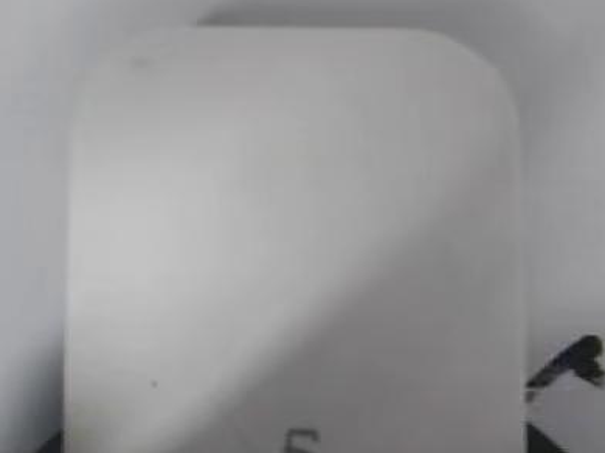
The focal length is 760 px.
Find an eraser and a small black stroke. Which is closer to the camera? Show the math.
Eraser: at (293, 357), depth: about 10.0 cm
Small black stroke: at (571, 357), depth: about 13.9 cm
Comparison: 10.0 < 13.9
Closer to the camera: eraser
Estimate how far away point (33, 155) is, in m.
0.13
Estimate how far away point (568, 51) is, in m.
0.14
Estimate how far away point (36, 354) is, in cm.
13.6
